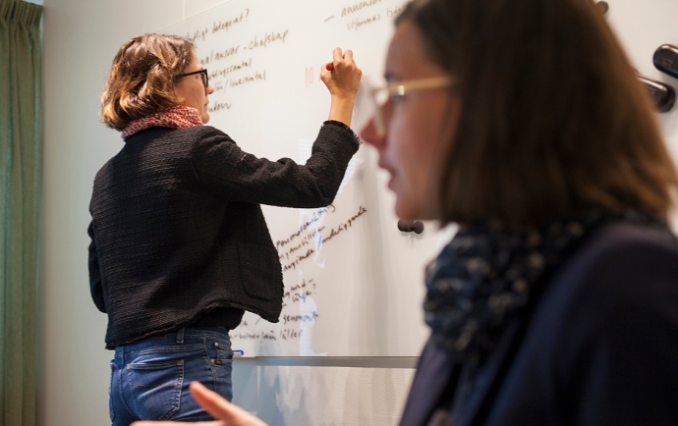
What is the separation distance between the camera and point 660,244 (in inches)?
20.3

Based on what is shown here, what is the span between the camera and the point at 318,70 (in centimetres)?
195

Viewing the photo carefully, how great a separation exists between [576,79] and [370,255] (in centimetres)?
123

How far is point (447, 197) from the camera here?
61 cm

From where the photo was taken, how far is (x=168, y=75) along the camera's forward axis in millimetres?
1614

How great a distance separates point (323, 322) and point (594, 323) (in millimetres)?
1406

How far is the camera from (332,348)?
6.04ft

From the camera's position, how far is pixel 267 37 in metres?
2.12

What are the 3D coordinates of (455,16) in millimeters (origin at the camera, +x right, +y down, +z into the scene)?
(103, -175, 637)

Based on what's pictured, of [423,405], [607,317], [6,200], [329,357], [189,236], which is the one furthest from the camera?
[6,200]

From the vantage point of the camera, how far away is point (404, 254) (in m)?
1.72

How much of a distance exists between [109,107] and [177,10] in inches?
40.4

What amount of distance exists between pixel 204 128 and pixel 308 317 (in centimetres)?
65

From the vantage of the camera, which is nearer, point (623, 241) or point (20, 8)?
point (623, 241)

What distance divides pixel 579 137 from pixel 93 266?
142 centimetres

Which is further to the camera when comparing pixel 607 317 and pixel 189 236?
pixel 189 236

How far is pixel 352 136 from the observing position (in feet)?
5.22

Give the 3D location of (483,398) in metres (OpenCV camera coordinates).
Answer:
(0.11, 0.15, 0.56)

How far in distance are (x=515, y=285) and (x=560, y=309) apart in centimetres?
5

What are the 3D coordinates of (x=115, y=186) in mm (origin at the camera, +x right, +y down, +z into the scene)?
(-496, -60, 1596)

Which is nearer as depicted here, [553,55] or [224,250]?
[553,55]

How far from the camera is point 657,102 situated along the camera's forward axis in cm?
129

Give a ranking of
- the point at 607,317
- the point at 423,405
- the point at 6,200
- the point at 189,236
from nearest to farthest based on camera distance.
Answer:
the point at 607,317 < the point at 423,405 < the point at 189,236 < the point at 6,200
